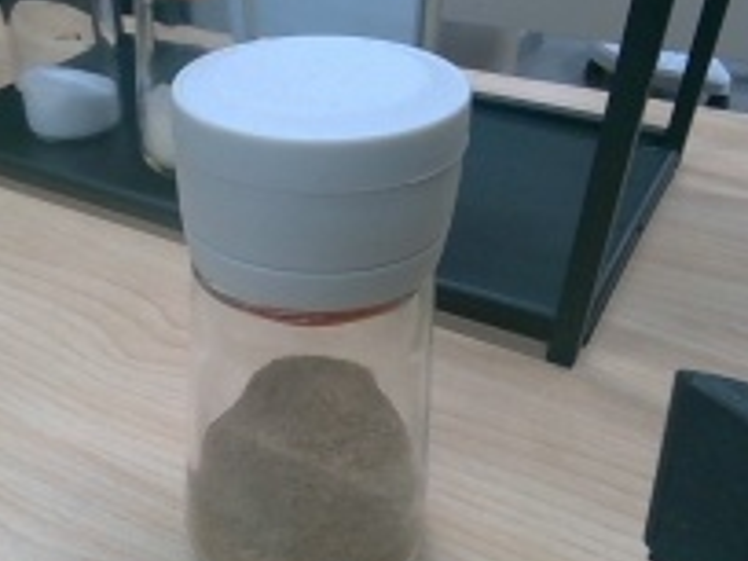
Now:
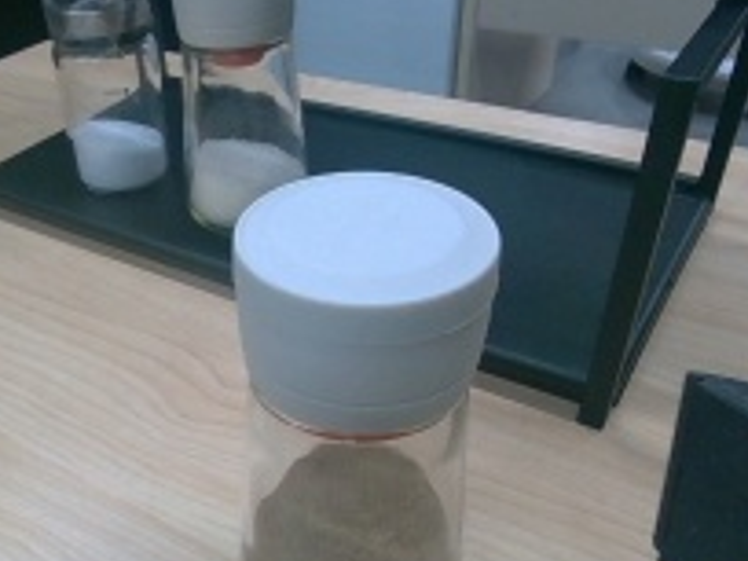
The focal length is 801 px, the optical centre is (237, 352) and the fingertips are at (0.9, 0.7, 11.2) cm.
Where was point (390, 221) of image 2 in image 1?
[350, 70]
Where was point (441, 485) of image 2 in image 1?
[407, 391]
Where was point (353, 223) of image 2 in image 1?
[309, 71]
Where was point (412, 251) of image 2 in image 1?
[374, 93]
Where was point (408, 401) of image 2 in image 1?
[375, 267]
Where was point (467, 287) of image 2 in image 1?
[439, 125]
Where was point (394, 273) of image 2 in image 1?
[356, 111]
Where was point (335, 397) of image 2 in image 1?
[291, 264]
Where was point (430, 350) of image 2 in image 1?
[398, 200]
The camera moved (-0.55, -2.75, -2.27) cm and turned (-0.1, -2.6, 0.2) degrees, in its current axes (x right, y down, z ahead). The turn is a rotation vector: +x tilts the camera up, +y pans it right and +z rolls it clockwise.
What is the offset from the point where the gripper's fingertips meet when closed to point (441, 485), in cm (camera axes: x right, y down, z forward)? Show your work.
Match in image 1: (407, 391)
Lens distortion: small
Without the rotation = (407, 391) rotated by (0.1, 2.6, -0.2) degrees = (446, 389)
Disparity in y = 389 - 485 = -96 px
Pixels from centre = 389 - 352 = 37 px
Depth = (focal length * move down - pixels from centre * move ahead) / disparity = (801 * (-2.75) - 37 * (-2.27)) / (-96) = (-2202.75 - (-83.99)) / (-96) = -2118.76 / (-96) = 22.1 cm
Right of the camera = (x - centre x) * depth / focal length = (441 - 237) * 22.1 / 801 = 5.6 cm
Down from the camera = (y - centre y) * depth / focal length = (485 - 352) * 22.1 / 801 = 3.7 cm
From the fingertips = (right, down, depth) - fingertips = (5.6, 3.7, 22.1) - (0.9, 0.7, 11.2) = (4.7, 3.0, 10.9) cm
Between the fingers? no
